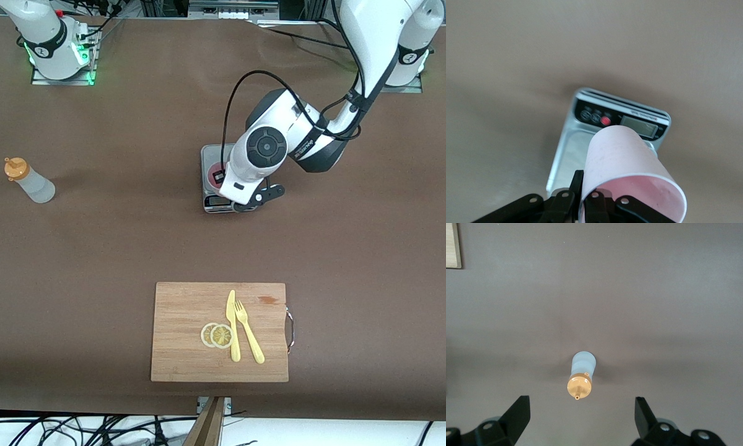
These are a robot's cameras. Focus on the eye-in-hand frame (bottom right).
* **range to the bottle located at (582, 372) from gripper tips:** 25 centimetres
